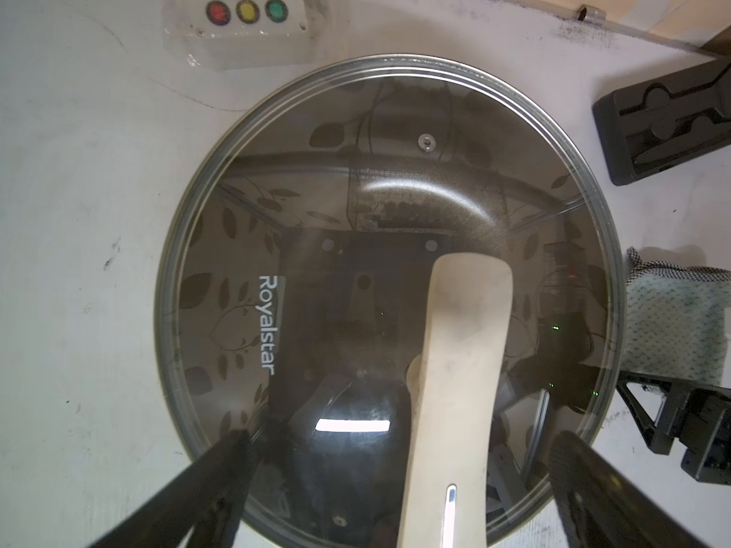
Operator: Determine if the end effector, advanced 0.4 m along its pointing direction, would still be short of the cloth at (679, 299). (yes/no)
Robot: No.
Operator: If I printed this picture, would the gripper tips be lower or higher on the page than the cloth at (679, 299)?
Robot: The gripper tips are lower in the picture.
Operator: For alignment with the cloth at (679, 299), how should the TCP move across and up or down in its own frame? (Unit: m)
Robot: Go 0.33 m to the right and 0.10 m down.
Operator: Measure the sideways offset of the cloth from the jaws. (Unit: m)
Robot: Approximately 0.33 m to the right.
